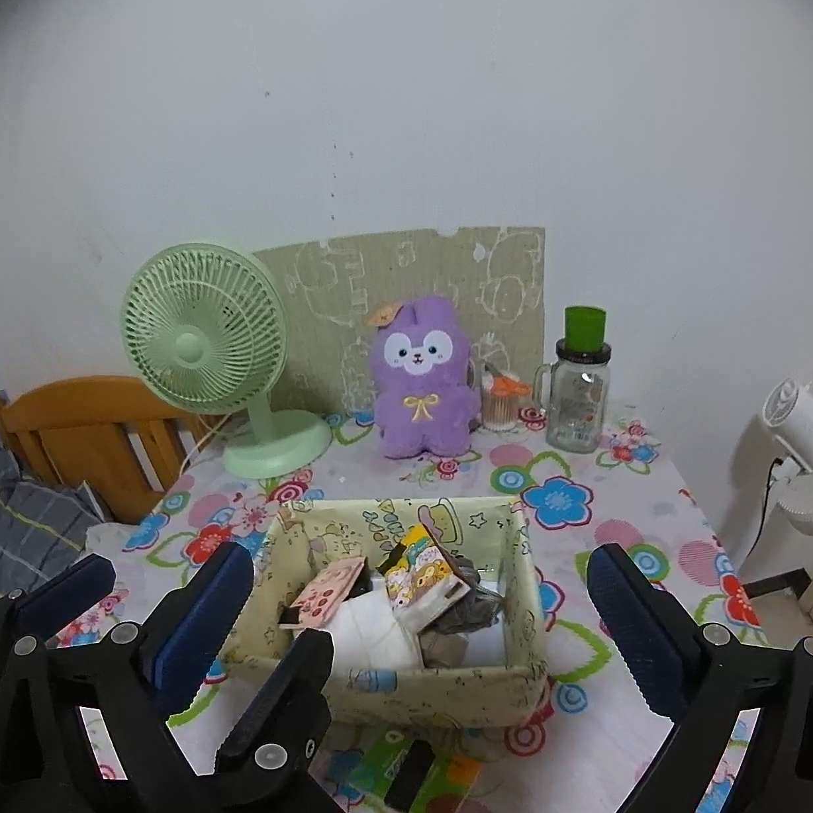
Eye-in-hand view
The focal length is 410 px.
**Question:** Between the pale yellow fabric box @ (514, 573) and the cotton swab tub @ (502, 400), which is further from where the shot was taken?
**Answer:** the cotton swab tub

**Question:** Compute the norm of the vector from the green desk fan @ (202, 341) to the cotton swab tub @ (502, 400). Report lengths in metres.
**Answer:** 0.388 metres

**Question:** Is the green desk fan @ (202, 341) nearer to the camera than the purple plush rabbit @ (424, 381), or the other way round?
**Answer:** the green desk fan

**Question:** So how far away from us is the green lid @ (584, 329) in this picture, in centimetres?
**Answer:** 44.3 centimetres

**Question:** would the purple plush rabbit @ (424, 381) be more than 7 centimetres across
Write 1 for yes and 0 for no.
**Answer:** 1

